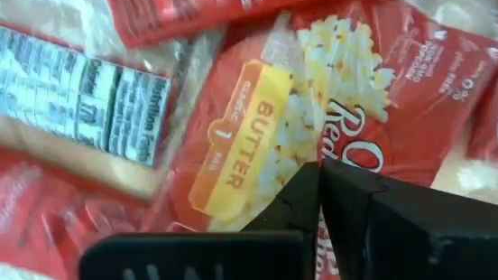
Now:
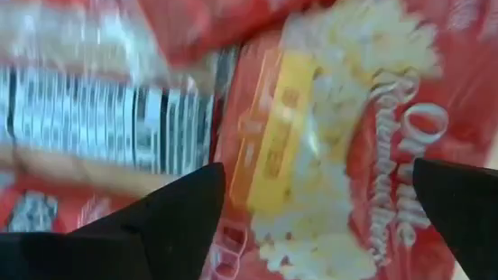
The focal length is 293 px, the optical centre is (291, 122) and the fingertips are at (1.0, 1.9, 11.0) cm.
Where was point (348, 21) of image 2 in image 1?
[323, 44]
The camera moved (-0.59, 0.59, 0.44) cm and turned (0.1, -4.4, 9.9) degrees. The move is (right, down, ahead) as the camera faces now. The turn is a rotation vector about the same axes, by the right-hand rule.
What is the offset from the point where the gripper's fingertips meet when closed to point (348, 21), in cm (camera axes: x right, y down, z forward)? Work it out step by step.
Match in image 1: (323, 44)
Lens distortion: small
Corrected for the turn = (323, 44) rotated by (-0.1, 4.4, -9.9) degrees = (332, 37)
Shift in x = 332 - 348 = -16 px
Pixels from centre = 332 - 291 = 41 px
Depth = (focal length × move right - pixels from centre × move ahead) / shift = (293 × (-0.59) - 41 × 0.44) / (-16) = (-172.87 - 18.04) / (-16) = -190.91 / (-16) = 11.9 cm
Right of the camera = (x - centre x) × depth / focal length = (348 - 291) × 11.9 / 293 = 2.3 cm
Down from the camera = (y - centre y) × depth / focal length = (21 - 122) × 11.9 / 293 = -4.1 cm
Offset = (right, down, depth) - fingertips = (2.3, -4.1, 11.9) - (1.0, 1.9, 11.0) = (1.3, -6.0, 0.9) cm
If I closed now, would that point be between the fingertips? no
